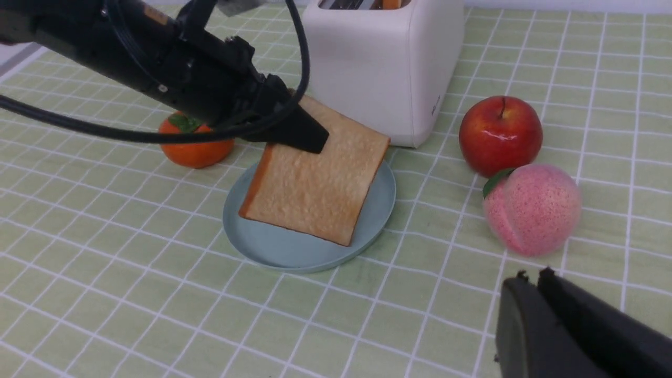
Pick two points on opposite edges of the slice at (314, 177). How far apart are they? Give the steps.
Real span ≈ 11.5 cm
Edges: (293, 230), (341, 114)
Apparent span = √((341 − 293)² + (230 − 114)²) = 126 px
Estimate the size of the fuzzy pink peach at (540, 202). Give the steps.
Real span ≈ 7.8 cm
Edges: (502, 241), (568, 175)
Apparent span = √((568 − 502)² + (241 − 175)²) = 93 px
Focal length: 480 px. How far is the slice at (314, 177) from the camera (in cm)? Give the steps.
Distance = focal length × real span ÷ apparent span = 480 × 11.5 ÷ 126 = 43.8 cm
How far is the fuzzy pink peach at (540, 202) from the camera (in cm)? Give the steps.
Distance = focal length × real span ÷ apparent span = 480 × 7.8 ÷ 93 = 40.3 cm
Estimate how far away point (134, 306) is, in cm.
48.0
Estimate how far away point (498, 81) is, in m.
0.623
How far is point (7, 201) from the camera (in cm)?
63.9
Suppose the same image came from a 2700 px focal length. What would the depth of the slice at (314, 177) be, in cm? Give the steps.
Distance = focal length × real span ÷ apparent span = 2700 × 11.5 ÷ 126 = 246.4 cm
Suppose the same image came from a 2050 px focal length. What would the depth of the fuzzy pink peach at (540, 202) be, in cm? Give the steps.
Distance = focal length × real span ÷ apparent span = 2050 × 7.8 ÷ 93 = 171.9 cm
